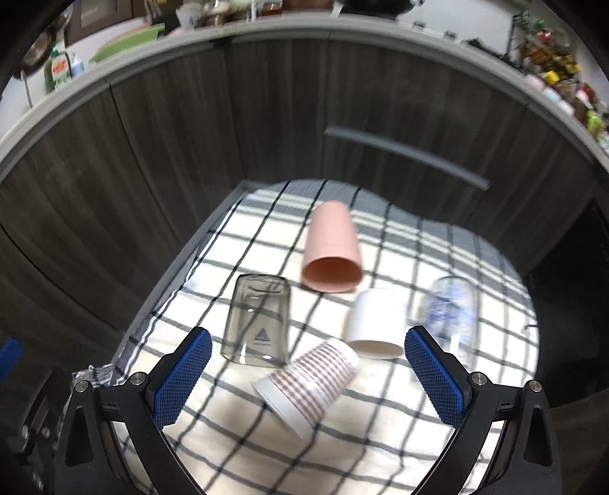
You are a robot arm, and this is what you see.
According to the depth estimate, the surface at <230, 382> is 23 centimetres from the camera.
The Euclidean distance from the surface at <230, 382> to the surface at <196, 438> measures 8 centimetres.
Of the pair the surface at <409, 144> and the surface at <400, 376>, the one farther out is the surface at <409, 144>.
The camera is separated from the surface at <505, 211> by 60 centimetres.
